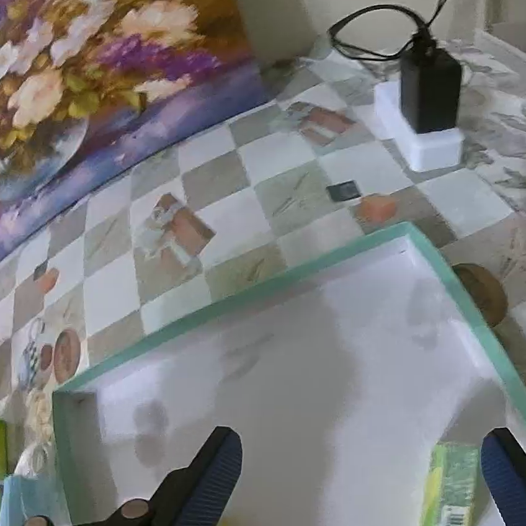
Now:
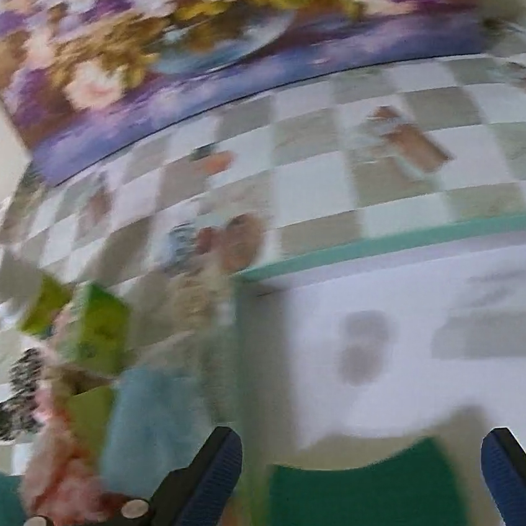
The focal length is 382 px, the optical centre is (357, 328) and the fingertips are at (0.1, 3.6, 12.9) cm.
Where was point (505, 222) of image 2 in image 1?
[250, 291]
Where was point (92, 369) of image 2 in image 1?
out of view
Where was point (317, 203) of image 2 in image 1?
[113, 308]
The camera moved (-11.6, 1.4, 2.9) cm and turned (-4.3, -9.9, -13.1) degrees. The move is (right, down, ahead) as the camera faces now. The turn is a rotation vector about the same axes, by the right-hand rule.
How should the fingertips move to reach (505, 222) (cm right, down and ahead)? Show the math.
In image 1: (250, 291)
Lens distortion: too large to triangulate
Estimated depth: about 22.1 cm
Right of the camera: about 9.3 cm
Down from the camera: about -6.7 cm
Offset = (right, down, depth) - fingertips = (9.3, -6.7, 22.1) - (0.1, 3.6, 12.9) = (9.2, -10.3, 9.2) cm
Between the fingers? no
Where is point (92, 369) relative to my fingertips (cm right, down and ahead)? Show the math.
In image 1: out of view, so can't triangulate
Estimated depth: about 22.8 cm
Right of the camera: about -19.4 cm
Down from the camera: about 3.0 cm
Offset = (right, down, depth) - fingertips = (-19.4, 3.0, 22.8) - (0.1, 3.6, 12.9) = (-19.5, -0.6, 9.9) cm
Between the fingers? no
